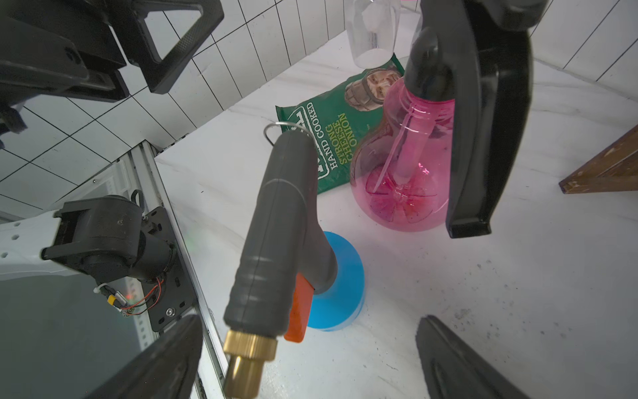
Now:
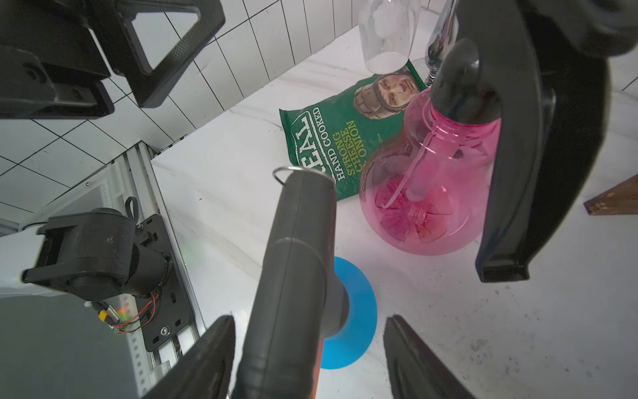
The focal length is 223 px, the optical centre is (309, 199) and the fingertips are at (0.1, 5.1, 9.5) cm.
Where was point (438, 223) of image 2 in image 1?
[424, 205]
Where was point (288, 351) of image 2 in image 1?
[275, 259]
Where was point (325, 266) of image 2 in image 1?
[306, 203]
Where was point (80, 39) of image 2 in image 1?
[102, 33]
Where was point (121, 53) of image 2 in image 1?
[135, 45]
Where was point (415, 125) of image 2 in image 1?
[395, 109]
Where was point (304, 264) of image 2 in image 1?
[288, 197]
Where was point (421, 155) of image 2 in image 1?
[401, 134]
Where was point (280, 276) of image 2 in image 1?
[270, 206]
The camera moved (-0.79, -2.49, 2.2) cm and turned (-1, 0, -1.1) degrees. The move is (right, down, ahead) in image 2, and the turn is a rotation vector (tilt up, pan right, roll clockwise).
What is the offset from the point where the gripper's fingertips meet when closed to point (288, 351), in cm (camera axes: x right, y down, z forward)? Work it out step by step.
Match in image 1: (275, 259)
Lens distortion: small
Corrected for the turn = (275, 259) rotated by (1, 0, 1.1) degrees = (274, 254)
Parallax in y = 254 - 351 = -97 px
Pixels from centre = 254 - 199 = 55 px
Depth = (focal length · move down - pixels from centre · move ahead) / parallax = (223 · (-2.49) - 55 · 2.2) / (-97) = (-555.27 - 121) / (-97) = -676.27 / (-97) = 7.0 cm
Right of the camera ≈ -0.7 cm
Down from the camera ≈ 4.4 cm
Offset = (right, down, depth) - fingertips = (-0.7, 4.4, 7.0) - (0.1, 5.1, 9.5) = (-0.8, -0.7, -2.5) cm
Between the fingers? maybe
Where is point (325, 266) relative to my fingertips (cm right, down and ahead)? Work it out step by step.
Match in image 1: (306, 203)
Lens distortion: small
Corrected for the turn = (306, 203) rotated by (1, 0, 1.1) degrees = (306, 199)
Parallax in y = 199 - 266 = -67 px
Pixels from centre = 199 - 199 = 0 px
Depth = (focal length · move down - pixels from centre · move ahead) / parallax = (223 · (-2.49) - 0 · 2.2) / (-67) = (-555.27 - 0) / (-67) = -555.27 / (-67) = 8.3 cm
Right of the camera ≈ 0.6 cm
Down from the camera ≈ 2.3 cm
Offset = (right, down, depth) - fingertips = (0.6, 2.3, 8.3) - (0.1, 5.1, 9.5) = (0.5, -2.8, -1.2) cm
Between the fingers? no
